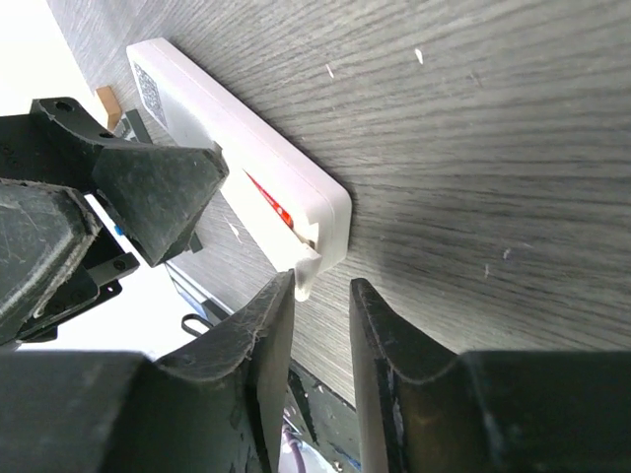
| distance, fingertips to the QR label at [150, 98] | 134mm |
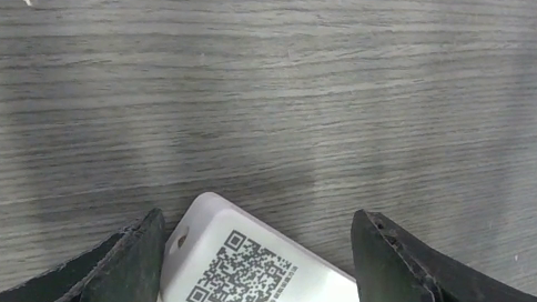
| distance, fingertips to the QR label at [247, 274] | 17mm |
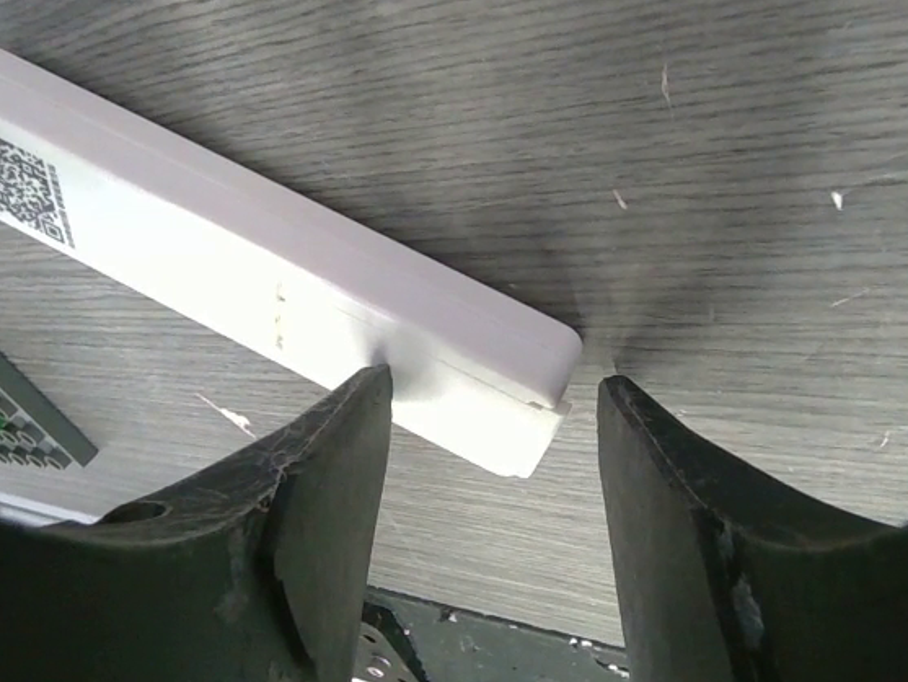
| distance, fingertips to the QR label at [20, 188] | 113mm |
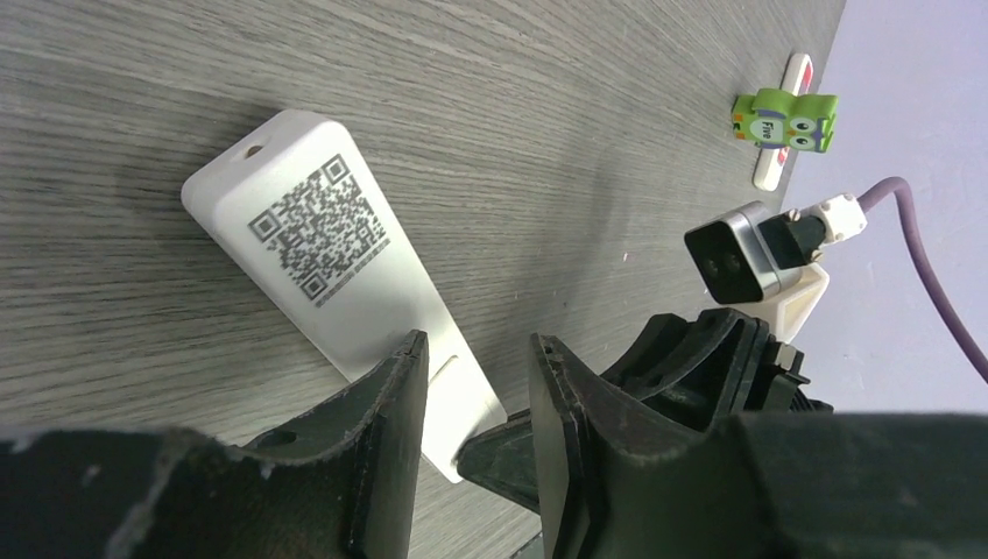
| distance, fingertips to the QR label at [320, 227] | 59mm |
